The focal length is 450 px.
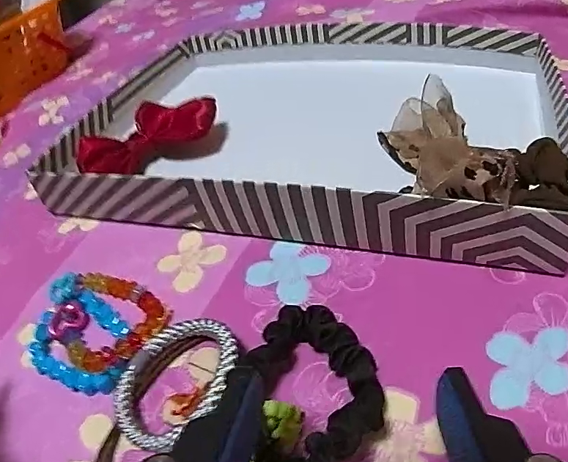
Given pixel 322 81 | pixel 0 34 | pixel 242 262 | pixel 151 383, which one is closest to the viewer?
pixel 151 383

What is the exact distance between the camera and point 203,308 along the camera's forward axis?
0.20 m

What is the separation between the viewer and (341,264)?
20.6 centimetres

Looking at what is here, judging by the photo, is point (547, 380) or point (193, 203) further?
point (193, 203)

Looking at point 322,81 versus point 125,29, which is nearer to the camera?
point 322,81

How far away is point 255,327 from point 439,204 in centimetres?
9.2

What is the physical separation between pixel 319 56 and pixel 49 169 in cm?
24.1

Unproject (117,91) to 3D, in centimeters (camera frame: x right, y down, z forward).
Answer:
(-14.0, -11.6, 34.6)

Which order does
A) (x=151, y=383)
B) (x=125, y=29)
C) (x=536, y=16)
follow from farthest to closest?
(x=125, y=29)
(x=536, y=16)
(x=151, y=383)

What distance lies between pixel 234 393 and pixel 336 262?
11.7 centimetres

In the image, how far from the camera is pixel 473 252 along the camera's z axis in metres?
0.18

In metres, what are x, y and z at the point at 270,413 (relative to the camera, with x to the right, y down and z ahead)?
(-0.006, 0.062, 0.146)

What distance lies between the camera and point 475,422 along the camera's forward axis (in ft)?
0.27

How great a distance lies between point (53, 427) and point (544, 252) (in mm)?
228

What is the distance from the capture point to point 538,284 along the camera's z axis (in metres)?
0.17

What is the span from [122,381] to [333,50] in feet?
1.03

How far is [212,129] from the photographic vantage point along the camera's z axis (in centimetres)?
32.6

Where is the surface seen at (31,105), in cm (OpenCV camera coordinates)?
(-34.6, -17.4, 53.1)

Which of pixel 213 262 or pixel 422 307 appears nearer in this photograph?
pixel 422 307

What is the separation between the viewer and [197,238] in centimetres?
24.1

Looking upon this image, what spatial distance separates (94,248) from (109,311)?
0.215 ft

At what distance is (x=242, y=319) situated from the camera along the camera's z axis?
0.19 metres

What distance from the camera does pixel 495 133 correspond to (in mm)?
258
